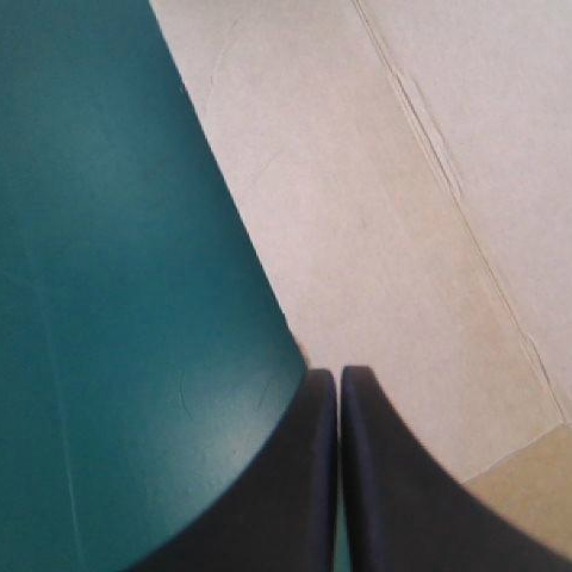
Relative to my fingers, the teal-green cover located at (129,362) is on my left.
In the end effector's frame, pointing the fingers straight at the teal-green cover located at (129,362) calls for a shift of 4.3 in to the left and 3.8 in down.
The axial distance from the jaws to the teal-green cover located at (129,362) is 7.1 in.
